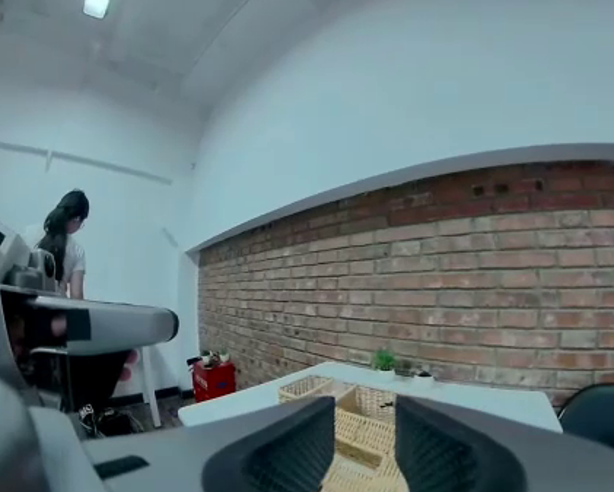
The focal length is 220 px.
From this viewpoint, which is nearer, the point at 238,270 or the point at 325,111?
the point at 325,111

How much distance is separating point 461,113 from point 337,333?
2.930 feet

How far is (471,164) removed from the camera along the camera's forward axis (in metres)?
0.521

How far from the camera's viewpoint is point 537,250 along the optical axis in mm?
400

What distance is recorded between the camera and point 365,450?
20.5 cm

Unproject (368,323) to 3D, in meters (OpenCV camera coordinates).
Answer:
(0.218, 0.282, 0.745)

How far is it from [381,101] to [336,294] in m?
0.771

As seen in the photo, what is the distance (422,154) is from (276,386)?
0.833m

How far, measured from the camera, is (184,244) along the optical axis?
2.116m

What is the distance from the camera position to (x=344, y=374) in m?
0.669

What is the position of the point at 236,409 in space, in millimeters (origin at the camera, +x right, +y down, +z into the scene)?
(-195, 387, 456)

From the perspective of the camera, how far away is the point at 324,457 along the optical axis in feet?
0.262

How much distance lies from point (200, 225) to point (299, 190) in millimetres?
1201

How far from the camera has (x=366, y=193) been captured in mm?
873

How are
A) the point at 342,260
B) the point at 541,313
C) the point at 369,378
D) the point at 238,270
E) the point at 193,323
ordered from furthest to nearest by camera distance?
the point at 193,323 → the point at 238,270 → the point at 342,260 → the point at 369,378 → the point at 541,313

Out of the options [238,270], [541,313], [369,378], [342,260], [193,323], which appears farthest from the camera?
[193,323]

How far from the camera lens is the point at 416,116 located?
0.625 m

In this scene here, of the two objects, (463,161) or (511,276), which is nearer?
(511,276)

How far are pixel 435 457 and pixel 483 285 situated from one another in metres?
0.633

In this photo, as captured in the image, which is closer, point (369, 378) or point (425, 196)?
point (369, 378)

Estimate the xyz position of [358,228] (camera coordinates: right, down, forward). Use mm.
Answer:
(200, -73, 867)

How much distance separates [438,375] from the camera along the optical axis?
1.701ft

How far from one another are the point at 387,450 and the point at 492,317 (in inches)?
19.92
